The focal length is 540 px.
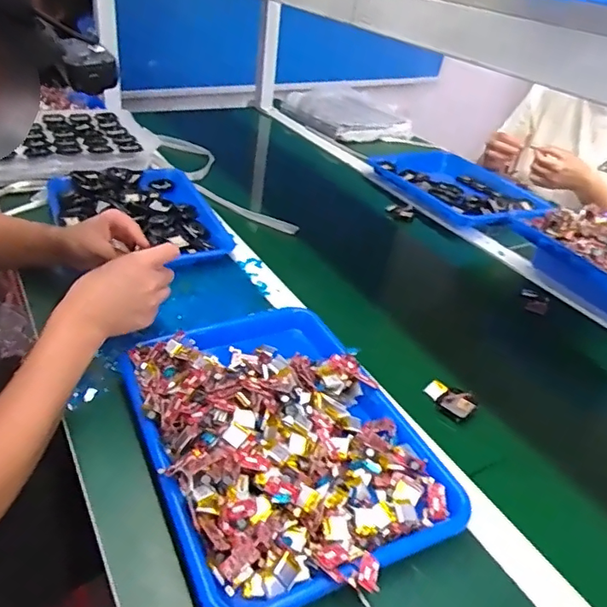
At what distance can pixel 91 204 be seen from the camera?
85.7 centimetres

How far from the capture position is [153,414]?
0.518 m

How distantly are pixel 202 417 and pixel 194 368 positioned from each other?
76mm

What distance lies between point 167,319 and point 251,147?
1.003m

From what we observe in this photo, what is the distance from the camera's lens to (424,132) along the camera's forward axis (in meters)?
2.108

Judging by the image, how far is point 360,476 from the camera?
0.509 m

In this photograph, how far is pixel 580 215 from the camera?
861 millimetres

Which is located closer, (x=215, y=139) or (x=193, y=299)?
(x=193, y=299)

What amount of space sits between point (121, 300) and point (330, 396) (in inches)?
9.24

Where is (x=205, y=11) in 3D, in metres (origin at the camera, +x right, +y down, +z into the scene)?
(-0.273, -0.809, 1.467)

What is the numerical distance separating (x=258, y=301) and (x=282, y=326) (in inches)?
4.02

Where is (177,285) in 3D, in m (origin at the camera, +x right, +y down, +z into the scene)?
(-0.176, -0.026, 0.749)

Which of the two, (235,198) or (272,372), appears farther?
(235,198)

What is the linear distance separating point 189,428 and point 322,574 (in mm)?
171

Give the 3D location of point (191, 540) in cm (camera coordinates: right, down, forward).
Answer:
(-9.0, 19.0, 43.5)

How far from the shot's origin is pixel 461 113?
7.005ft

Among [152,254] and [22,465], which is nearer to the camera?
[22,465]

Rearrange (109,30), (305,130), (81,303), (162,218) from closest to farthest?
1. (81,303)
2. (162,218)
3. (109,30)
4. (305,130)

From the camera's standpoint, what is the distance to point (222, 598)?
1.348 feet

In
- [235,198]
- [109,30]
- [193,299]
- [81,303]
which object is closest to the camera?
[81,303]

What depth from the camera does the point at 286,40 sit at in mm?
1758

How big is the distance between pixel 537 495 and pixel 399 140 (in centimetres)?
104.2

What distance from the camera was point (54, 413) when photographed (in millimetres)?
506
